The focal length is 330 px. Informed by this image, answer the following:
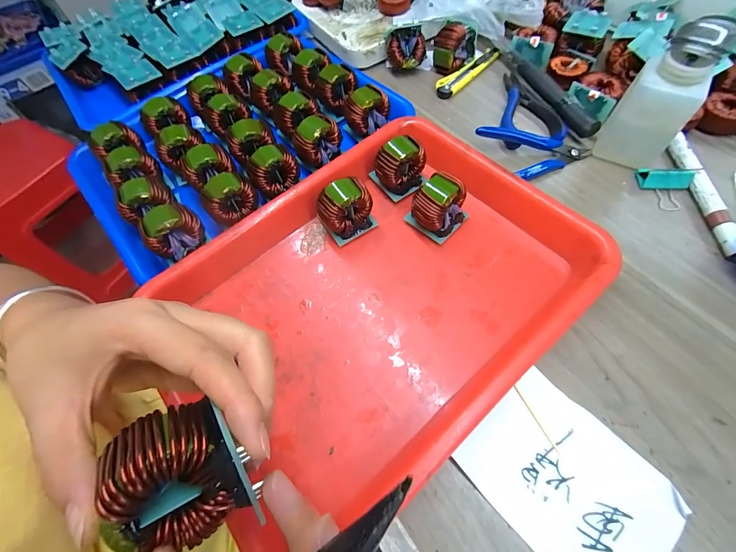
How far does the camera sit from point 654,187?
0.325m

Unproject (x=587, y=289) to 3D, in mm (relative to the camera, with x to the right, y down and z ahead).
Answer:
(164, 10, 246)

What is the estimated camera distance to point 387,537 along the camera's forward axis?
0.214 metres

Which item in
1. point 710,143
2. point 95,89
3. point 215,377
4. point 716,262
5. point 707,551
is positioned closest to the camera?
point 215,377

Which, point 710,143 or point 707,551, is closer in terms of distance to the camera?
point 707,551

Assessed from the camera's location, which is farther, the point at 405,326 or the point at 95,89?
the point at 95,89

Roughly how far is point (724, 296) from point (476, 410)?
246mm

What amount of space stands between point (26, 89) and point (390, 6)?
1.268 meters

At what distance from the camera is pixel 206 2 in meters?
0.477

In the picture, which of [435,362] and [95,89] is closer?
[435,362]

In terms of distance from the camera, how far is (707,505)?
212 mm

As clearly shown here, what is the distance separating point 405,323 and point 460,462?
10.8 cm

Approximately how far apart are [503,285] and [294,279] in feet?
0.617

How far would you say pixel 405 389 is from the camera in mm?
255

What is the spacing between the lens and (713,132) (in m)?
0.354

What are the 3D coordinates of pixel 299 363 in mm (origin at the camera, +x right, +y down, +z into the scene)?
(-55, 71, 268)

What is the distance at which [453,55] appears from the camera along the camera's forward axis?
0.416m

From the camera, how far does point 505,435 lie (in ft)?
0.769

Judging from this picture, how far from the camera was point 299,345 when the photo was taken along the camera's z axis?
0.908 ft

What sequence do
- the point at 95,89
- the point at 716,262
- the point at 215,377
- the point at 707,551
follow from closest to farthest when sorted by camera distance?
the point at 215,377 → the point at 707,551 → the point at 716,262 → the point at 95,89

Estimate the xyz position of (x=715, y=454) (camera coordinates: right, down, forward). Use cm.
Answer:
(23.6, 12.1, 22.4)

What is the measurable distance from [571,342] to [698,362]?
0.092 meters

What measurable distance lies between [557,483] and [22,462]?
1.010 feet
